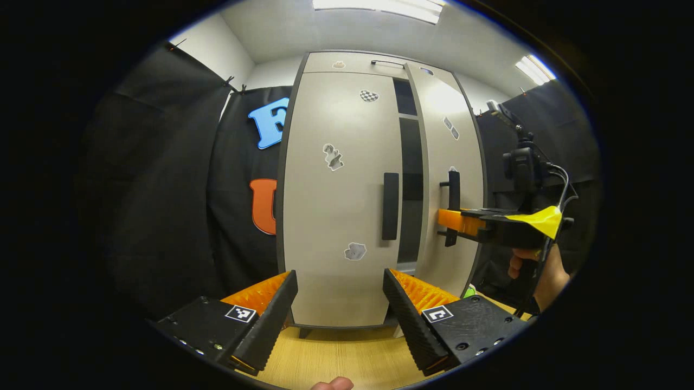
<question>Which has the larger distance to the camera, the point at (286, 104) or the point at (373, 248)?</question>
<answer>the point at (286, 104)</answer>
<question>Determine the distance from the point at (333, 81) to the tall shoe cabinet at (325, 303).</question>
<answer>about 617 mm</answer>
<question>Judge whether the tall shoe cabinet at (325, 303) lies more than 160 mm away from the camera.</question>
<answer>yes</answer>
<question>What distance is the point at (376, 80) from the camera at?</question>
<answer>about 352 mm</answer>
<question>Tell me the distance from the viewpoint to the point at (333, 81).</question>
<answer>about 344 mm</answer>
